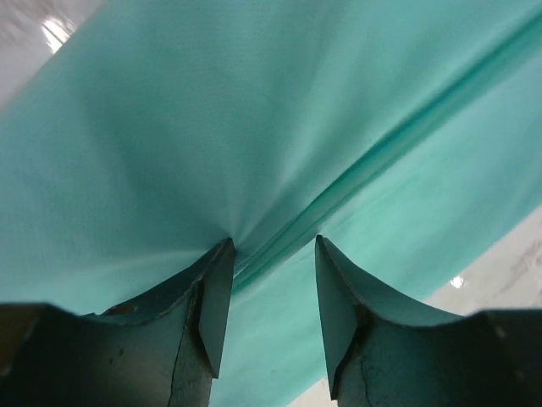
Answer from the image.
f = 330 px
**In this picture, how far from the camera is pixel (518, 39)?**
around 14.4 centimetres

**Which is nearer to us in this shot, pixel (136, 142) or pixel (508, 203)?**
pixel (136, 142)

**what is distance of pixel (402, 300) to the camera**
around 8.1 centimetres

**In this picture, how far from the camera is pixel (372, 114)?**
around 13.8 centimetres

**Pixel (481, 58) is how far from the camera?**
around 14.2 centimetres

